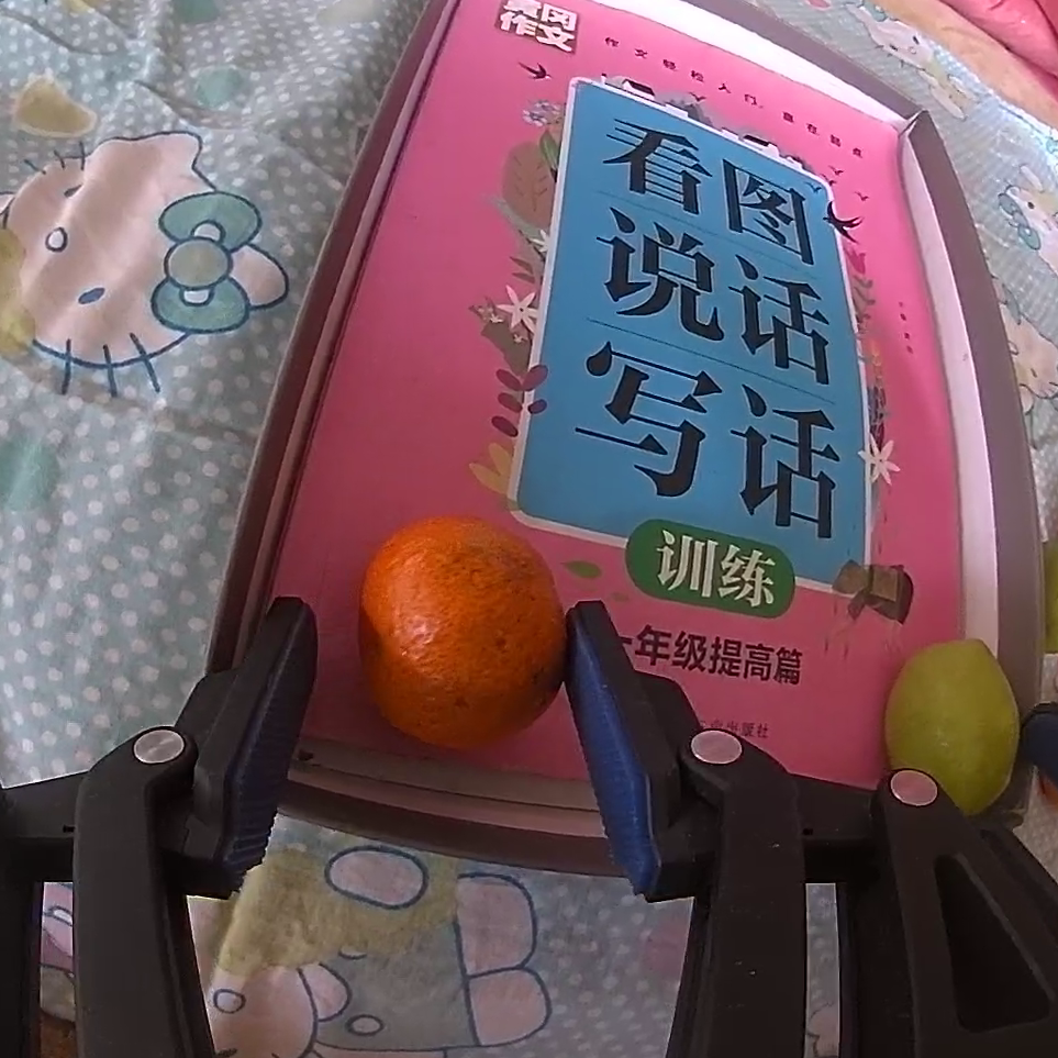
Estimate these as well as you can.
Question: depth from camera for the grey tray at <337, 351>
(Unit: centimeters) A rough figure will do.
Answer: 16 centimeters

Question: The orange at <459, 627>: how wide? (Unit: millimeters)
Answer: 34 millimeters

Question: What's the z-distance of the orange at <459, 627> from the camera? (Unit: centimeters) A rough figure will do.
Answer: 10 centimeters

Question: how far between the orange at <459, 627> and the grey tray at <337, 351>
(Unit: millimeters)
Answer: 82 millimeters

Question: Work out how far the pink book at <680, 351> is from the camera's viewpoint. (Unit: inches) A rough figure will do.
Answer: 7 inches

